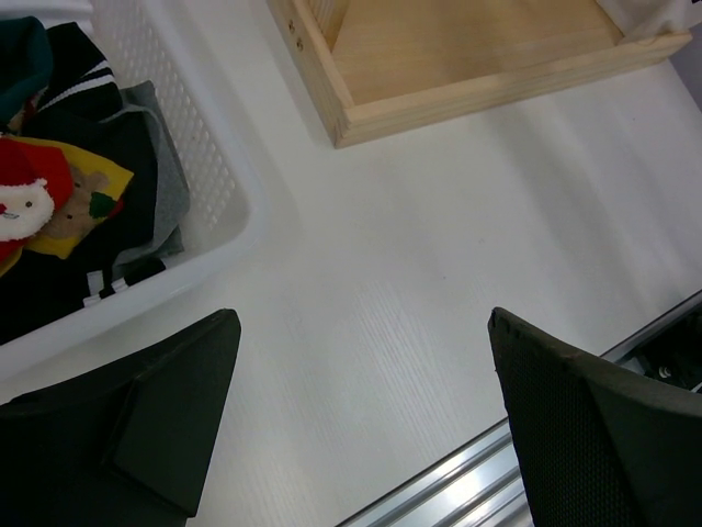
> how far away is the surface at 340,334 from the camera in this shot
39.1 centimeters.
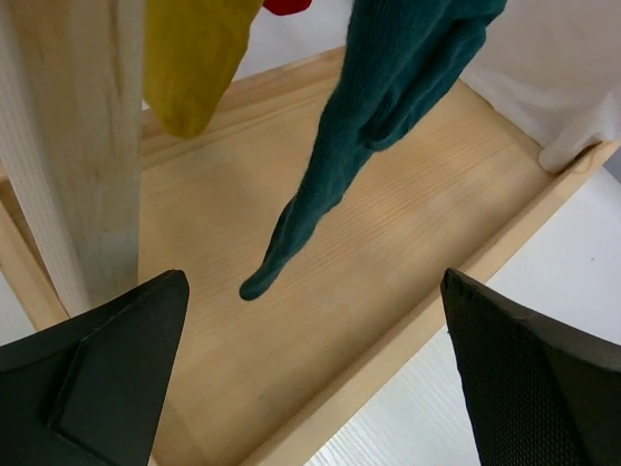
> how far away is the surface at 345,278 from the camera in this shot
33.9 centimeters.
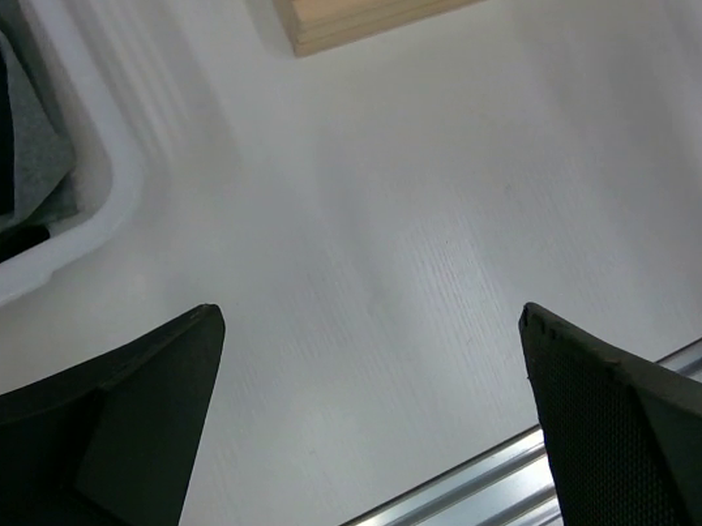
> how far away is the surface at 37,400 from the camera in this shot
8.2 centimeters.
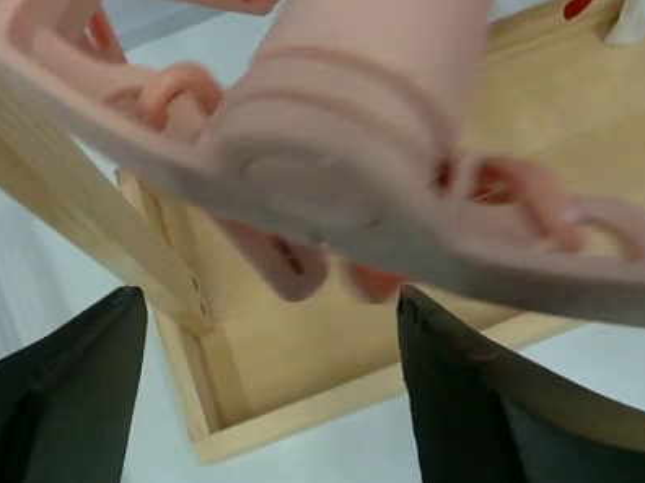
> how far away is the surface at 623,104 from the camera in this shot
53.3 centimeters.
